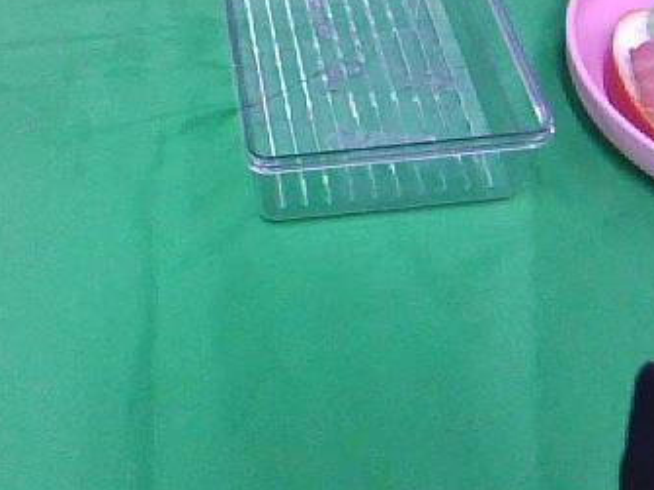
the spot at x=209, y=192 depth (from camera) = 454 mm
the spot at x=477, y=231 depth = 447 mm
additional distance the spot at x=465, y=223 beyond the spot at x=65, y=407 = 64 mm
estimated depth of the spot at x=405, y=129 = 482 mm
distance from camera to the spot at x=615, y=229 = 452 mm
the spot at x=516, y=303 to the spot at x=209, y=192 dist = 148 mm
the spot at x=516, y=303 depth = 426 mm
